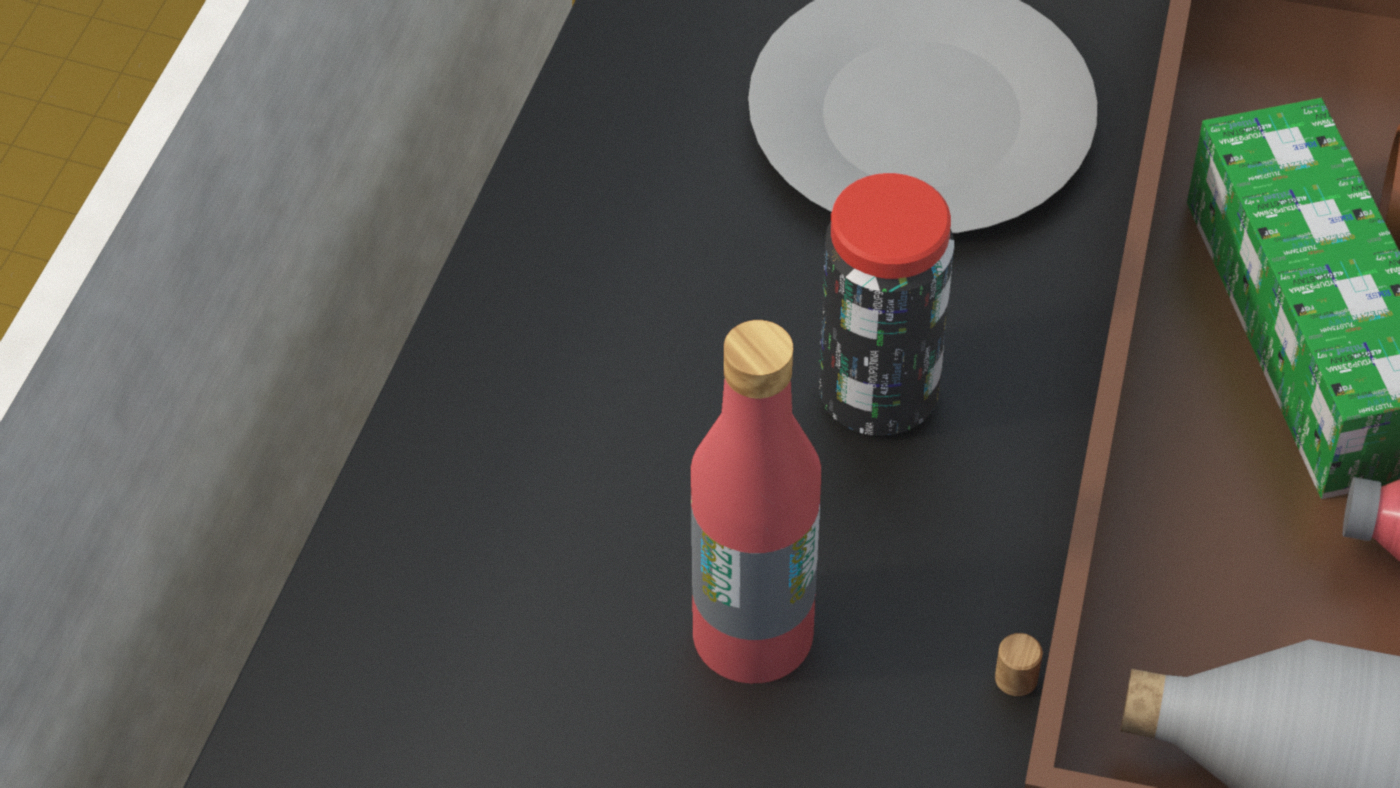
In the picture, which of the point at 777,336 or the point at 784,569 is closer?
the point at 777,336

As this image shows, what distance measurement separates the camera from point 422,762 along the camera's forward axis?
4.655 feet

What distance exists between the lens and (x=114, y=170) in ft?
4.563

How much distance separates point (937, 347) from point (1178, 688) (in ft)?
0.742

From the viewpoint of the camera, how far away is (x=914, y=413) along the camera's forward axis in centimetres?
152.0

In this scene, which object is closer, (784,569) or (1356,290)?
(784,569)

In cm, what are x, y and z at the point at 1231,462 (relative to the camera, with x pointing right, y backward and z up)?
(27.5, -151.9, -3.5)

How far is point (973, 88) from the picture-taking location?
167.6cm

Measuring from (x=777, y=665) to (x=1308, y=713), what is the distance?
10.24 inches

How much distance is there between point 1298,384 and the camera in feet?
4.935

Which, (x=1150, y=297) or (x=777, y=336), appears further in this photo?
(x=1150, y=297)

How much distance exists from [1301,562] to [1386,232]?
0.593ft

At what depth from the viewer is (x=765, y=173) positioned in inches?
64.69

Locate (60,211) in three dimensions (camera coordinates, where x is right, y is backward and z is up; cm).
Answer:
(-54.6, -250.9, 15.6)

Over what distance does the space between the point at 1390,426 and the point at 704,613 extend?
1.171ft

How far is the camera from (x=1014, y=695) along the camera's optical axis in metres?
1.438

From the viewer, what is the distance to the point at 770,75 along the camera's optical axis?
1670 millimetres
